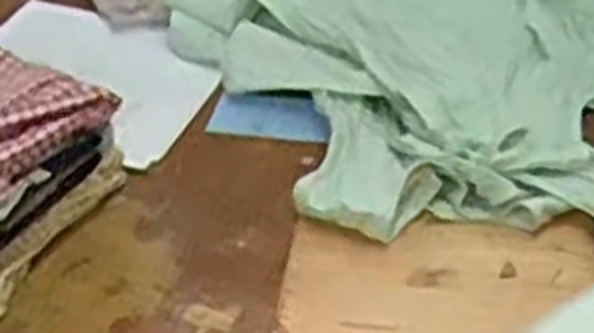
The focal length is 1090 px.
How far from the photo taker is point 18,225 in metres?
0.96

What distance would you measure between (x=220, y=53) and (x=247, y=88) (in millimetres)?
55

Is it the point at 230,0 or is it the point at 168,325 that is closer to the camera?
the point at 168,325

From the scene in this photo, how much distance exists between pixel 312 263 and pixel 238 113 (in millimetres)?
250

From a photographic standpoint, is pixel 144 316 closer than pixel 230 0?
Yes

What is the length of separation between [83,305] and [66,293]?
0.02m

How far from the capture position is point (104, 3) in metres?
1.41

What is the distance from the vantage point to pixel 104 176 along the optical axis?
1.05 meters

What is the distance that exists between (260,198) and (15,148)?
0.24 meters

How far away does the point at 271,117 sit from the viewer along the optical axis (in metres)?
1.17

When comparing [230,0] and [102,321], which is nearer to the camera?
[102,321]

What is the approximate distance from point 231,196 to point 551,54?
390 millimetres

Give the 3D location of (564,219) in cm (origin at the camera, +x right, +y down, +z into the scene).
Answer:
(25.1, 4.9, 100.6)

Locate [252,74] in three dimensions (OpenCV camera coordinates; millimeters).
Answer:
(-48, -100, 1194)

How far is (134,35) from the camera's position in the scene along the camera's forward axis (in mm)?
1328

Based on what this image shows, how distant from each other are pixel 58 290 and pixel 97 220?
0.278 ft

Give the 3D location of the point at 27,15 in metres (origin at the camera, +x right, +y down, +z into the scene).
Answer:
(-0.334, -0.188, 1.398)

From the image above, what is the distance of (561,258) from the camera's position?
0.99 meters

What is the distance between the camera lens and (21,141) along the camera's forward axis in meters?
0.95

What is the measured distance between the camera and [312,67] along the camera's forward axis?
1179 millimetres

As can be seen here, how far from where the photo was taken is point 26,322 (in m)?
0.96
